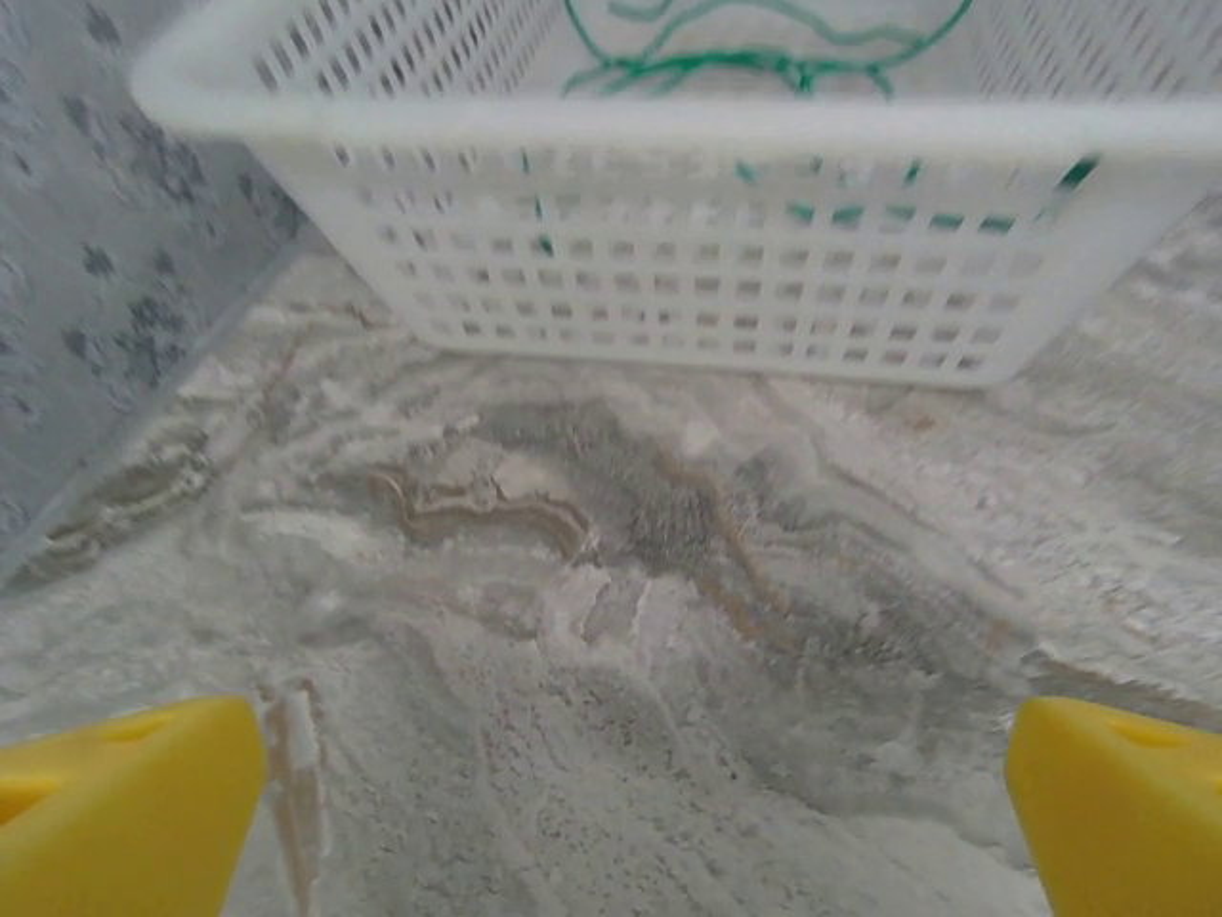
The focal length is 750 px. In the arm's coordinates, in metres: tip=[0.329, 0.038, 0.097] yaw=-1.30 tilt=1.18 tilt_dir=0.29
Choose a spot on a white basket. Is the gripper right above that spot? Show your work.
White basket: at (919, 237)
Spot straight below the gripper: (654, 890)
Gap right in the picture ≈ 0.064 m
Gap up in the picture ≈ 0.110 m
Picture right, in the arm's axes = (cos(yaw), sin(yaw)) = (cos(-1.30), sin(-1.30)) = (0.267, -0.964)
Picture up, in the arm's axes = (-sin(yaw), cos(yaw)) = (0.964, 0.267)
Move = gap right × picture right + gap up × picture up = 0.064 × (0.267, -0.964) + 0.110 × (0.964, 0.267) = (0.123, -0.032) m
New position = tip + move = (0.329, 0.038) + (0.123, -0.032) = (0.452, 0.006) m
Length of the move = √(0.123² + (-0.032)²) = 0.127 m
Lined up (within 0.02 m)? 0.127 ≥ 0.02, so no
